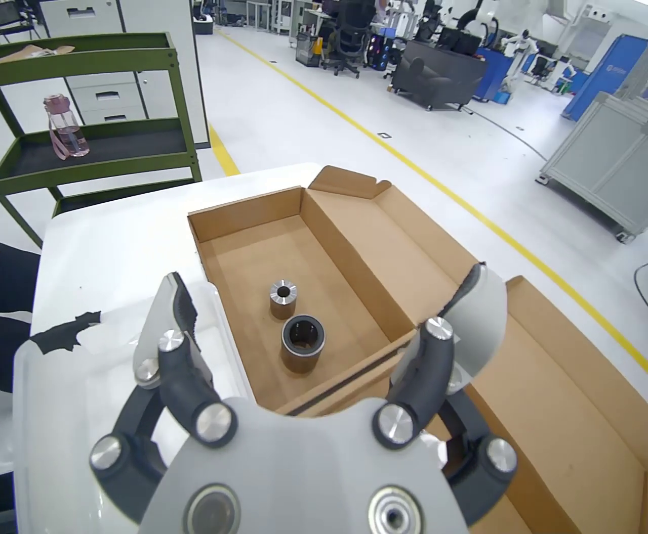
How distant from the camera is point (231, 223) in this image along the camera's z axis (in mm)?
437

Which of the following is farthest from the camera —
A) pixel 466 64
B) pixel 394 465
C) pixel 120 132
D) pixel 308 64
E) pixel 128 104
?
pixel 308 64

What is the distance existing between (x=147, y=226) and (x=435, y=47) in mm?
3814

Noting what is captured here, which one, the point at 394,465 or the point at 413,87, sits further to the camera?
the point at 413,87

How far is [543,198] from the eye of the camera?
6.540 feet

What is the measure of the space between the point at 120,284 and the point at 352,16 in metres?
4.444

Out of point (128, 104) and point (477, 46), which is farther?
point (477, 46)

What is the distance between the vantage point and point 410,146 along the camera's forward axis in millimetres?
2211

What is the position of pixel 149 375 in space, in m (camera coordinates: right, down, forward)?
(-0.054, 0.039, 0.077)

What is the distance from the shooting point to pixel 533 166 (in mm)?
2412

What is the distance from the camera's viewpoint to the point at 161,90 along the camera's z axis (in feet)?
4.756

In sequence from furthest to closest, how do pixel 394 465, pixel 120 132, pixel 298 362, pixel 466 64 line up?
pixel 466 64
pixel 120 132
pixel 298 362
pixel 394 465

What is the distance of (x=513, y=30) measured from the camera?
3945mm

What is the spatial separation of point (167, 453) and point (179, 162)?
2.937ft

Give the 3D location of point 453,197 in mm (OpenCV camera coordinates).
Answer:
(1029, -432, 1753)

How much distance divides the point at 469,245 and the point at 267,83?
2807 millimetres

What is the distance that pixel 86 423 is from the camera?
0.254 m

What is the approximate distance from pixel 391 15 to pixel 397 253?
539.8 centimetres

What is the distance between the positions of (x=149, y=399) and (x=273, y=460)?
0.166 ft

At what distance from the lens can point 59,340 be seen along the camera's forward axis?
22.9 cm

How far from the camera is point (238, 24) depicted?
15.079 feet

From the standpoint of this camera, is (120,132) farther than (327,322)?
Yes

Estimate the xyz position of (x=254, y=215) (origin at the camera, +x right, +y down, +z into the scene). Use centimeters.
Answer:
(-11.2, -7.6, 45.1)
